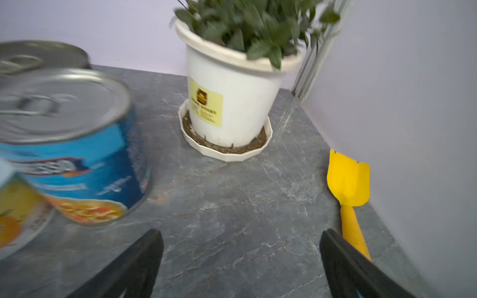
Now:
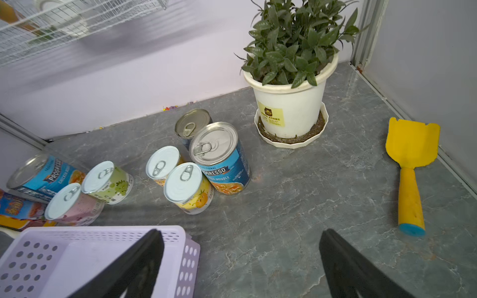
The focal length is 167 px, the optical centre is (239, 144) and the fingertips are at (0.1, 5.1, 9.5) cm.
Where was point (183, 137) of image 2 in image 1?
out of view
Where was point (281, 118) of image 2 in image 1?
[218, 112]
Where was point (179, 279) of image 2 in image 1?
out of view
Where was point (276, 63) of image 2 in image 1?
[231, 12]
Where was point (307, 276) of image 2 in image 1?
out of view
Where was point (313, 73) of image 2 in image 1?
[280, 50]
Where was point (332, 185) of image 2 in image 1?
[269, 220]
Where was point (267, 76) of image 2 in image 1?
[213, 27]
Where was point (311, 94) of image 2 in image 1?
[265, 87]
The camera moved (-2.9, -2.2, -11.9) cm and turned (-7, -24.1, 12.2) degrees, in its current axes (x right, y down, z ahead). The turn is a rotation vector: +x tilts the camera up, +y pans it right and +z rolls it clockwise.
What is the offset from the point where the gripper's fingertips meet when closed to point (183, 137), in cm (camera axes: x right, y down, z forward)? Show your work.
Same point in image 1: out of view, so can't triangulate
Depth by eye: about 31.1 cm
Right of the camera: about -10.3 cm
Down from the camera: about -1.2 cm
From the fingertips = (right, down, depth) - fingertips = (-10.3, -1.2, 31.1) - (0.1, 5.1, 9.5) = (-10.4, -6.3, 21.6) cm
Would closing now pinch that exact spot? no
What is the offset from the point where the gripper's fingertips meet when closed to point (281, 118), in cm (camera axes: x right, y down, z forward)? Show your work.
Same point in image 1: (218, 112)
Lens distortion: small
Corrected for the turn = (218, 112) rotated by (7, 24.1, -12.2) degrees = (281, 87)
Disparity in y = 87 - 118 = -31 px
Pixels from centre = 87 - 144 = -57 px
Depth = (focal length * move down - pixels from centre * move ahead) / disparity = (167 * (-2.2) - (-57) * (-11.9)) / (-31) = (-367.4 - 678.3) / (-31) = -1045.7 / (-31) = 33.7 cm
Right of the camera: about 8.5 cm
Down from the camera: about -4.9 cm
From the fingertips = (right, down, depth) - fingertips = (8.5, -4.9, 33.7) - (0.1, 5.1, 9.5) = (8.4, -10.0, 24.2) cm
Would closing now pinch that exact spot? no
